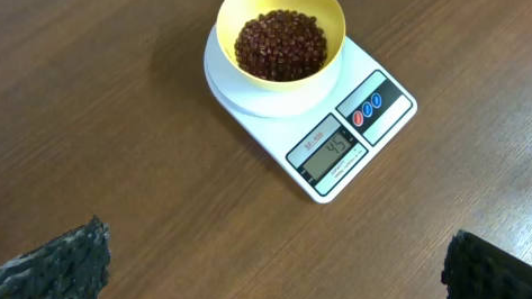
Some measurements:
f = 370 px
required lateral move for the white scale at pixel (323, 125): right
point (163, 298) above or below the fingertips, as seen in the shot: below
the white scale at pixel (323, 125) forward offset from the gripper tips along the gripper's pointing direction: 26 centimetres
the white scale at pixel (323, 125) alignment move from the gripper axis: right: 4 centimetres and down: 10 centimetres
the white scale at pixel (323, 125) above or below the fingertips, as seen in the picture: above
